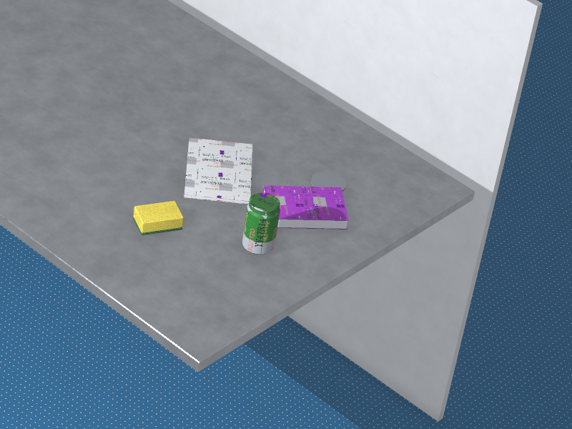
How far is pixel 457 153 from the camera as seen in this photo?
4749 millimetres

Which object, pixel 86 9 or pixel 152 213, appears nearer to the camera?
pixel 152 213

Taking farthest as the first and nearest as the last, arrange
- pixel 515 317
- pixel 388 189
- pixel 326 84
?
pixel 515 317 → pixel 326 84 → pixel 388 189

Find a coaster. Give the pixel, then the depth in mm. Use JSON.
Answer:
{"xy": [328, 180], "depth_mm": 4611}

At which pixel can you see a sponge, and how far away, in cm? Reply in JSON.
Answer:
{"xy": [158, 217], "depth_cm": 436.5}

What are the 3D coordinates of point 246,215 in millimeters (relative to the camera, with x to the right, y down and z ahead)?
(-90, 2, 4327)

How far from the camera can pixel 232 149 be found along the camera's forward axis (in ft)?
15.26

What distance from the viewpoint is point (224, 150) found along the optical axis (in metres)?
4.65

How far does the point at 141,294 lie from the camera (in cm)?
420.4

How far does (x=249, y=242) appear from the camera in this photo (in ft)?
14.26

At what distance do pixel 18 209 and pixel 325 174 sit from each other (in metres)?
0.76

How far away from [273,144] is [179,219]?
434 mm

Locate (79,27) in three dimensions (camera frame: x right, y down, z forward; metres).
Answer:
(-0.540, -0.489, 5.010)

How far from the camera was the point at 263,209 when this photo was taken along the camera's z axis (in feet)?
14.06

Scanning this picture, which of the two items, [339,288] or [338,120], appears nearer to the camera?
[338,120]

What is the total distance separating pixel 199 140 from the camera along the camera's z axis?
15.308 feet

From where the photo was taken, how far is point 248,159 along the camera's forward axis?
4.63 metres

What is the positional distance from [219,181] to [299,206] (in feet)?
0.69

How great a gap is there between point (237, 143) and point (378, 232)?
17.43 inches
